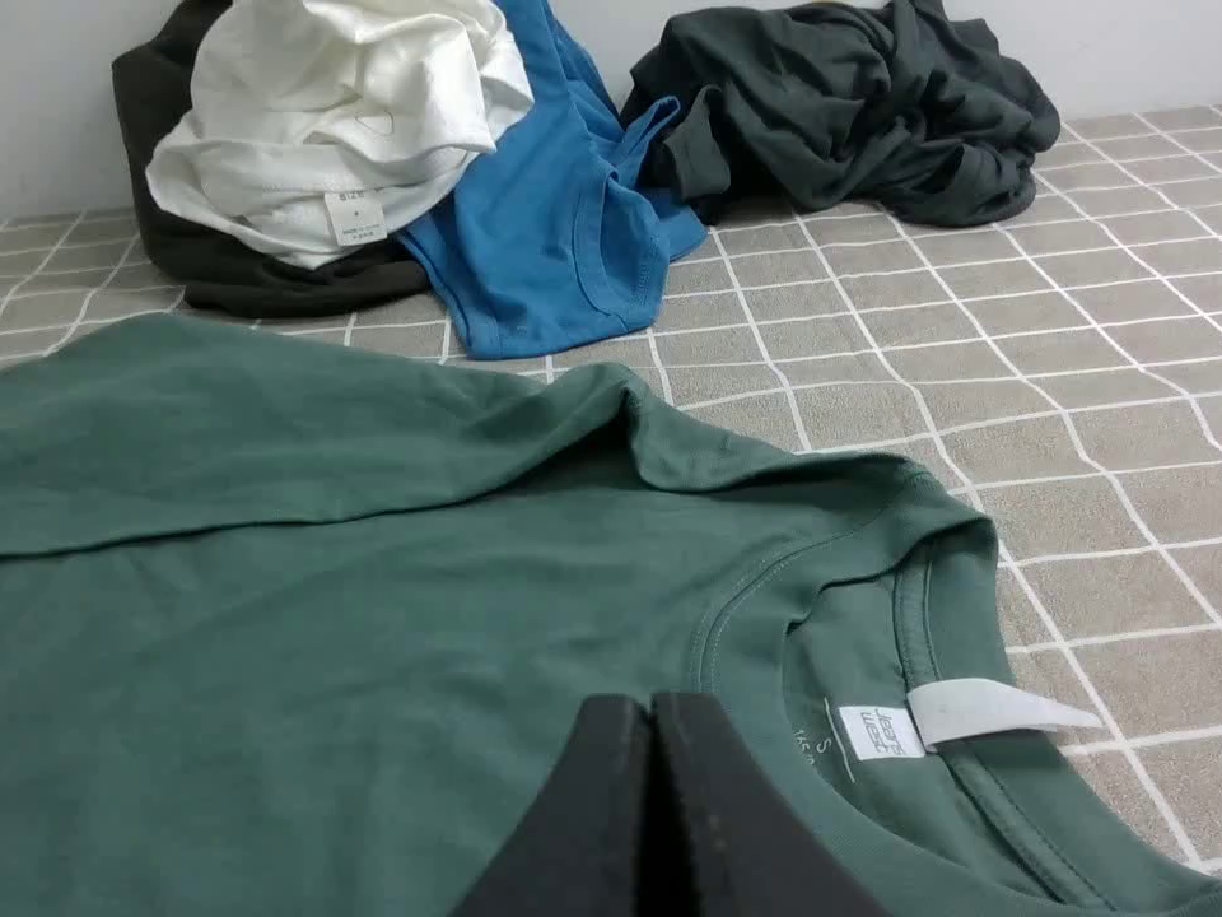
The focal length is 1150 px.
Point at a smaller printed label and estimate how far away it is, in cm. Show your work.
Position in the image: (881, 732)
Edges: (845, 734), (915, 729)
Apparent size = √((915 − 845)² + (734 − 729)²) = 70 px
Real size ≈ 1.9 cm
Depth = focal length × real size / apparent size = 1150 × 1.9 / 70 = 31.2 cm
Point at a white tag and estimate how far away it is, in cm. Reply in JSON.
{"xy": [997, 711], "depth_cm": 31.0}
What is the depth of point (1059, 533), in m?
0.384
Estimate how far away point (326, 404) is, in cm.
47.1
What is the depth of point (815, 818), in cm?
29.3
